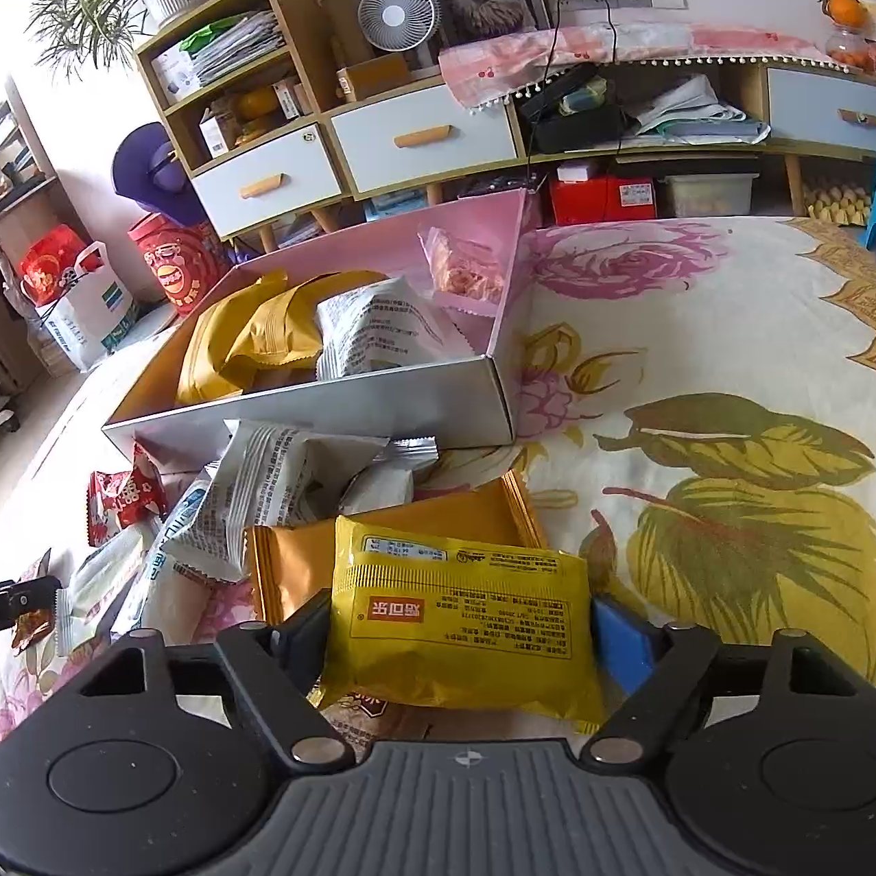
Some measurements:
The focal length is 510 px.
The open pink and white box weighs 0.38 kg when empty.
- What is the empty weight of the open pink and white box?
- 0.38 kg
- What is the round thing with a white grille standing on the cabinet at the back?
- It is a small electric fan.
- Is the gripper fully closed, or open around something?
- Open around something
- Give the depth of the yellow packet @ (461, 628) relative to the camera. Round it. Say it as you would aloud.
- twelve centimetres
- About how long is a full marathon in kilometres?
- About 42 kilometres
- Does the width of the yellow packet @ (461, 628) exceed 1.9 centimetres?
- yes
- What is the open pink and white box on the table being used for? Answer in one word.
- Storage
- I need the length of the yellow packet @ (461, 628). Round it. Say it as you would aloud.
- six centimetres
